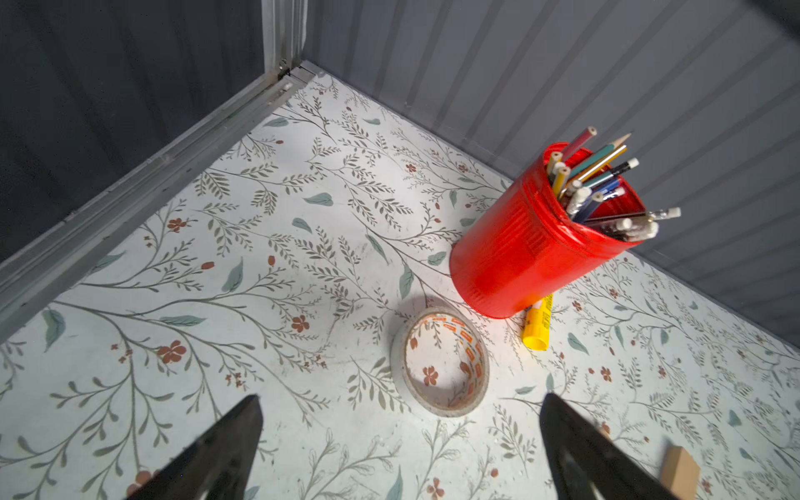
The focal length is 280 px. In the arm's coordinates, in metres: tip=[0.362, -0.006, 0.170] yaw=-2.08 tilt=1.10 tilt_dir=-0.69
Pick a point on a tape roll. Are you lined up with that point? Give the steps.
Tape roll: at (440, 356)
Going straight down, the gripper lands at: (329, 438)
Error right in the picture ≈ 0.100 m
Error up in the picture ≈ 0.064 m
Picture right, in the arm's axes = (cos(yaw), sin(yaw)) = (cos(-2.08), sin(-2.08)) = (-0.487, -0.873)
Picture up, in the arm's axes = (-sin(yaw), cos(yaw)) = (0.873, -0.487)
Move = error right × picture right + error up × picture up = 0.100 × (-0.487, -0.873) + 0.064 × (0.873, -0.487) = (0.007, -0.118) m
Goal = tip + move = (0.362, -0.006) + (0.007, -0.118) = (0.369, -0.124) m
Distance to move = √(0.007² + (-0.118)²) = 0.118 m
Lined up (within 0.02 m)? 0.118 ≥ 0.02, so no
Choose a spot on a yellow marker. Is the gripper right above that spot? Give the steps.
Yellow marker: at (537, 321)
Going straight down, the gripper lands at: (329, 438)
Error right in the picture ≈ 0.213 m
Error up in the picture ≈ 0.102 m
Picture right, in the arm's axes = (cos(yaw), sin(yaw)) = (cos(-2.08), sin(-2.08)) = (-0.487, -0.873)
Picture up, in the arm's axes = (-sin(yaw), cos(yaw)) = (0.873, -0.487)
Move = error right × picture right + error up × picture up = 0.213 × (-0.487, -0.873) + 0.102 × (0.873, -0.487) = (-0.015, -0.236) m
Goal = tip + move = (0.362, -0.006) + (-0.015, -0.236) = (0.347, -0.242) m
Distance to move = √((-0.015)² + (-0.236)²) = 0.236 m
Lined up (within 0.02 m)? 0.236 ≥ 0.02, so no
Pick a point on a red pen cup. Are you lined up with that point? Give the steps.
Red pen cup: at (523, 252)
Going straight down, the gripper lands at: (329, 438)
Error right in the picture ≈ 0.135 m
Error up in the picture ≈ 0.122 m
Picture right, in the arm's axes = (cos(yaw), sin(yaw)) = (cos(-2.08), sin(-2.08)) = (-0.487, -0.873)
Picture up, in the arm's axes = (-sin(yaw), cos(yaw)) = (0.873, -0.487)
Move = error right × picture right + error up × picture up = 0.135 × (-0.487, -0.873) + 0.122 × (0.873, -0.487) = (0.041, -0.177) m
Goal = tip + move = (0.362, -0.006) + (0.041, -0.177) = (0.403, -0.183) m
Distance to move = √(0.041² + (-0.177)²) = 0.182 m
Lined up (within 0.02 m)? 0.182 ≥ 0.02, so no
